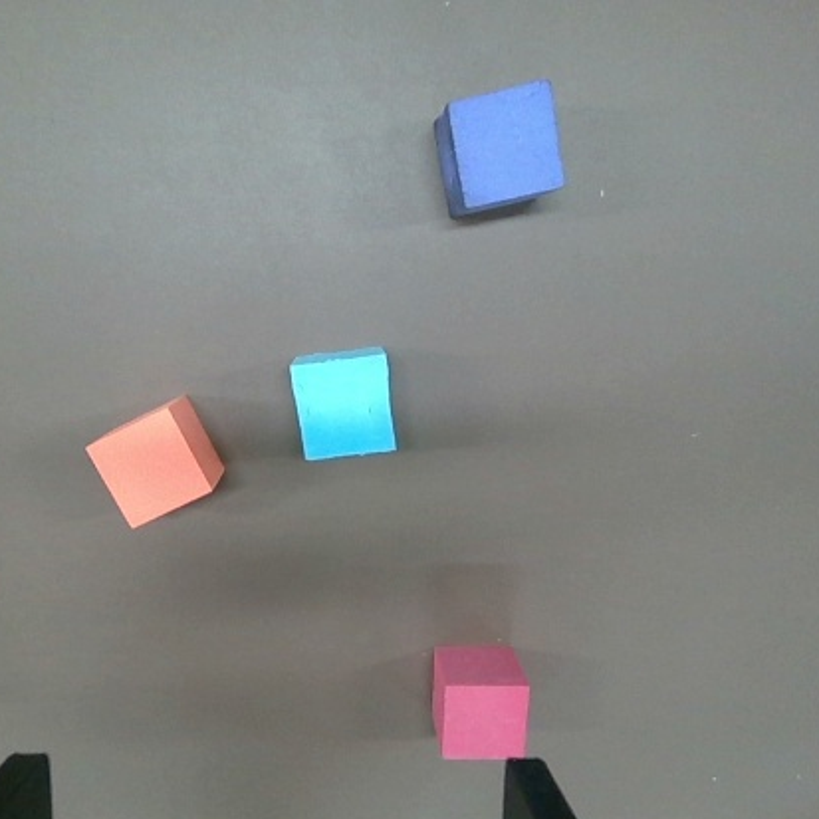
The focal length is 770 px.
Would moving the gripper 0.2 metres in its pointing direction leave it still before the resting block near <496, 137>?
Yes.
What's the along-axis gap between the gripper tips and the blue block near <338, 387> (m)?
0.317 metres.
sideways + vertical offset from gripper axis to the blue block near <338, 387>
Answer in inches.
Right 0.6 inches, then up 3.7 inches.
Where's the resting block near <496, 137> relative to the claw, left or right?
Right.
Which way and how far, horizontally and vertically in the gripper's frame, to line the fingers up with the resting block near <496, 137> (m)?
Right 0.105 metres, then up 0.235 metres.
